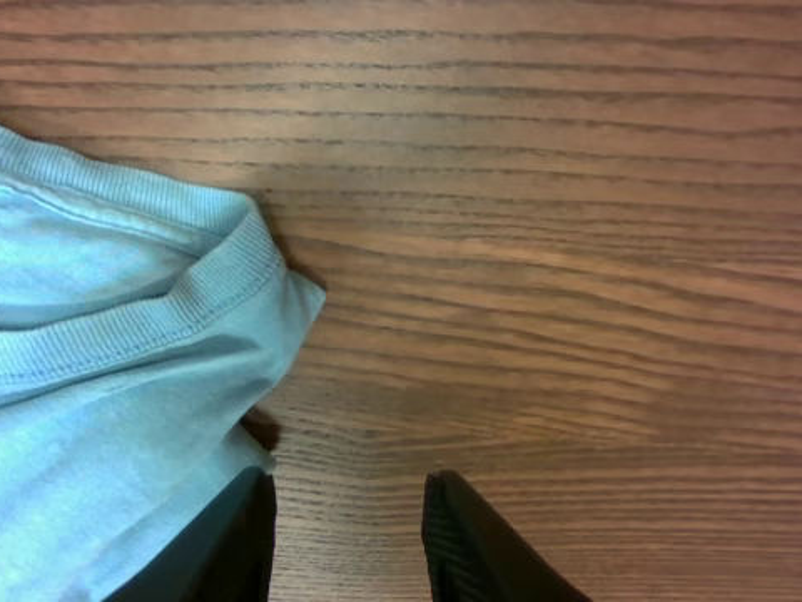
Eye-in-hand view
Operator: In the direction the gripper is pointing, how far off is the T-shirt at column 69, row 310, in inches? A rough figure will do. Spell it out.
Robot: Three inches
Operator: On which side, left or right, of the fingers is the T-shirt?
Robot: Left
